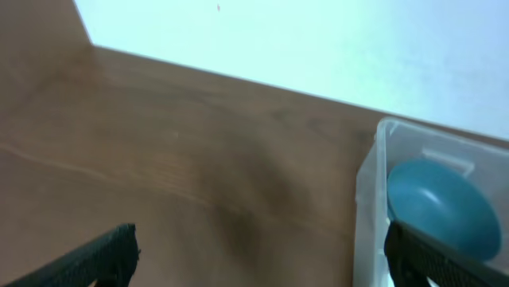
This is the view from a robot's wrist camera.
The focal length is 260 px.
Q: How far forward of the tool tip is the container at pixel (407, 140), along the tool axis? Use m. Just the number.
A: 0.334
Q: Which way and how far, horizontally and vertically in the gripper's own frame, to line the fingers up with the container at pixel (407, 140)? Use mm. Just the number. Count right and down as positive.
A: [264, 120]
